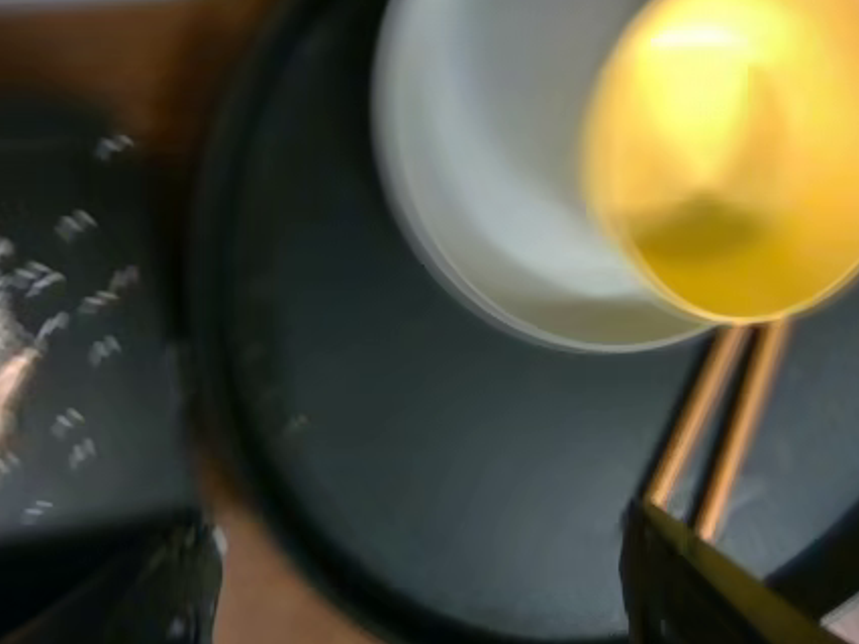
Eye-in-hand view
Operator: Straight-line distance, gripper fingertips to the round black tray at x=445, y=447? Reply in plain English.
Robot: The round black tray lies roughly 7.3 inches from the fingertips.
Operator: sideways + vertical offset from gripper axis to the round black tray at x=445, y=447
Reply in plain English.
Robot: Aligning the claw with the round black tray at x=445, y=447 in the gripper frame takes 0.3 inches right and 4.1 inches down.
